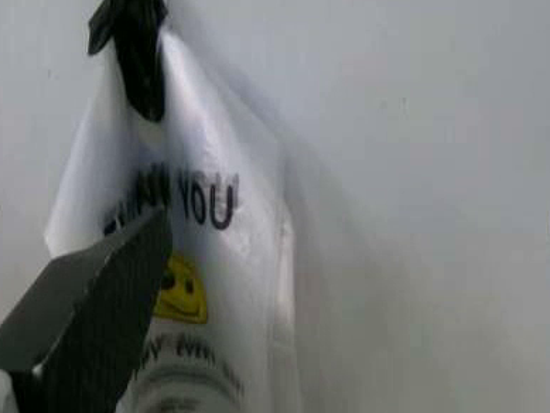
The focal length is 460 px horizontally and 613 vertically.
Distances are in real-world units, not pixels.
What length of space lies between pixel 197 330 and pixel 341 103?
0.23m

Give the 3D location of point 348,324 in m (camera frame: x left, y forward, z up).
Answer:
(-0.078, 0.481, -0.094)

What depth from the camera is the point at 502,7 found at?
38.4 cm

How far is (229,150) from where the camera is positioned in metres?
0.42

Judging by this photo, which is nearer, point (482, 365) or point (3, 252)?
point (482, 365)

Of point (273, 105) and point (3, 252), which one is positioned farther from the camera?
point (3, 252)

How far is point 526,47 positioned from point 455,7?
2.64 inches

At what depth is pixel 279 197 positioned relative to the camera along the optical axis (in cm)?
44.9

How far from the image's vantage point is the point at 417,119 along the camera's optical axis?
1.383 feet

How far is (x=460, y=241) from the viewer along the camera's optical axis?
17.05 inches

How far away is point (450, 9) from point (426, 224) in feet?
0.49

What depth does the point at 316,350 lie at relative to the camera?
0.50m

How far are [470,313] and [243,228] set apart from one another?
235 millimetres

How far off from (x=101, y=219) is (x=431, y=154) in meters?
0.31

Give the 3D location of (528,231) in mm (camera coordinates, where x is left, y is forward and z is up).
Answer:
(-240, 414, -18)

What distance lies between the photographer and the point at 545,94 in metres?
0.39

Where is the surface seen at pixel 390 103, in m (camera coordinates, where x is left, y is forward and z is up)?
(-0.109, 0.425, 0.072)

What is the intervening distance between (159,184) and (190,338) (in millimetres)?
127

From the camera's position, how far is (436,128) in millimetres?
419

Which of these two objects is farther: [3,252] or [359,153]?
[3,252]

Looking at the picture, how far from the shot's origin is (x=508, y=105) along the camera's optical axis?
39.8 centimetres
